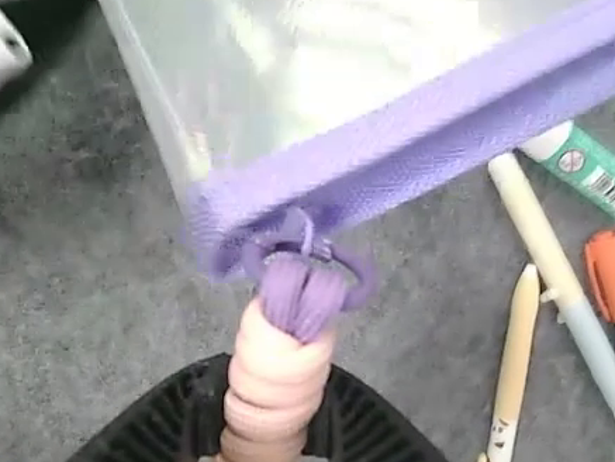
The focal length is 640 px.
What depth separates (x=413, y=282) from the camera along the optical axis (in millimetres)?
282

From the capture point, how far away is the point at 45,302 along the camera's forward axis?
0.257 meters

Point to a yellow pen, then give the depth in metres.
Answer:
[510,382], 0.281 metres

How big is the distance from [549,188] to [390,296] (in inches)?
3.36

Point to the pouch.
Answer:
(411,61)

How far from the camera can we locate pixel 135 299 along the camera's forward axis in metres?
0.264

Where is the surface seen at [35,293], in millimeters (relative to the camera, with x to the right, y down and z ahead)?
(-110, 25, 256)

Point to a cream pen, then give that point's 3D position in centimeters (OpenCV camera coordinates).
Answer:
(565, 293), at (11.0, 2.7, 27.7)

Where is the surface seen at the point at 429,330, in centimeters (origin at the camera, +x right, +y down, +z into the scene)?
(5.5, 4.4, 28.5)

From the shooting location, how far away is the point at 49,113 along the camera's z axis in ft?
0.824

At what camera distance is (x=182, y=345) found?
0.268 m

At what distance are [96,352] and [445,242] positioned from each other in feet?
0.515

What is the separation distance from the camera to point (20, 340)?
257 mm

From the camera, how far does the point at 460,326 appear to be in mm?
287

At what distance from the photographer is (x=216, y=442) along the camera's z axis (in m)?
0.116

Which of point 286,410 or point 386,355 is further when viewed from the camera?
point 386,355

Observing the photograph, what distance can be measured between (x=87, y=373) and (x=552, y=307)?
206 mm

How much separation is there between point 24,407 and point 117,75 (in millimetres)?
141

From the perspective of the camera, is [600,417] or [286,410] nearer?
[286,410]
